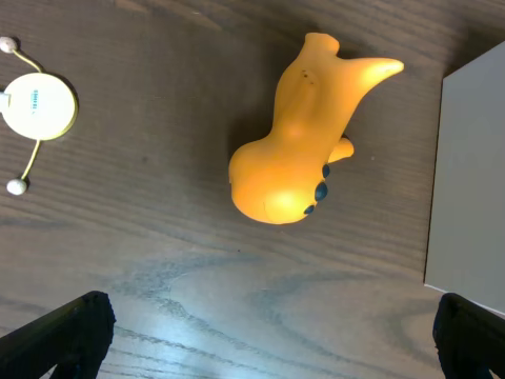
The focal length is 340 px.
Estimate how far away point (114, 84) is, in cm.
27.1
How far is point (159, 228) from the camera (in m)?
0.269
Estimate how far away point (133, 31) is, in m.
0.276
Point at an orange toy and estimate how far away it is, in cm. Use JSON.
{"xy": [279, 168], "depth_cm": 22.0}
